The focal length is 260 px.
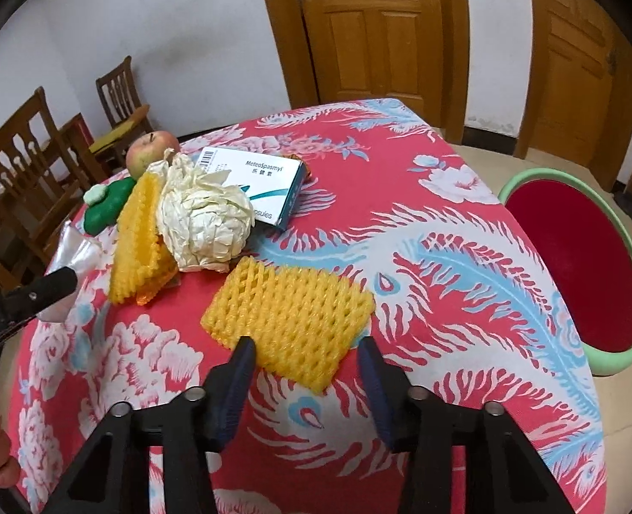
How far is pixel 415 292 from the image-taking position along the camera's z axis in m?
0.14

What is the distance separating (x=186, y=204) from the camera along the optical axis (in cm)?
13.9

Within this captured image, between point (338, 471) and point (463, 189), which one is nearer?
point (338, 471)

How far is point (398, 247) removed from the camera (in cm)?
16.1

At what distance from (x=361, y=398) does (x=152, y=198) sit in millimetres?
175

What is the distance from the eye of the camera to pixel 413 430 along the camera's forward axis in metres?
0.06

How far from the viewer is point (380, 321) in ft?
0.43

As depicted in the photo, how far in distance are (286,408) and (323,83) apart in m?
1.77

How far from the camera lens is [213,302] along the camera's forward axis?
0.14m

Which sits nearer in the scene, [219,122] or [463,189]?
[463,189]

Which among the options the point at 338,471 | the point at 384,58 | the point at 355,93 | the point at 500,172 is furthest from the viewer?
the point at 355,93

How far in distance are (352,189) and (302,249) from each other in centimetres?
7.0

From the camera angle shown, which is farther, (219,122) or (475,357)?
(219,122)

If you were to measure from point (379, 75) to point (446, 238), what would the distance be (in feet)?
5.20

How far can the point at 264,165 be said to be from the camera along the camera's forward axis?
0.581 ft

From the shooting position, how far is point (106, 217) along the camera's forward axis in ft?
0.79

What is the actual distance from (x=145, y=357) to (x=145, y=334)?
1.8cm

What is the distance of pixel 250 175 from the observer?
178mm

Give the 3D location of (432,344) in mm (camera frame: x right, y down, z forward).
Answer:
(59, 43, 119)

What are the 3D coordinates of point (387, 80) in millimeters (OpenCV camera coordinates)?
(431, -1063, 1289)

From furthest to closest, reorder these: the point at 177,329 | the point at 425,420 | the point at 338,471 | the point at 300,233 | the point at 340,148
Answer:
the point at 340,148 > the point at 300,233 > the point at 177,329 > the point at 338,471 > the point at 425,420

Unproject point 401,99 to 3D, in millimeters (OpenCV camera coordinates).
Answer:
(519, -962, 1347)

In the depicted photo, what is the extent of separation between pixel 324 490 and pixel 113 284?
0.650 ft
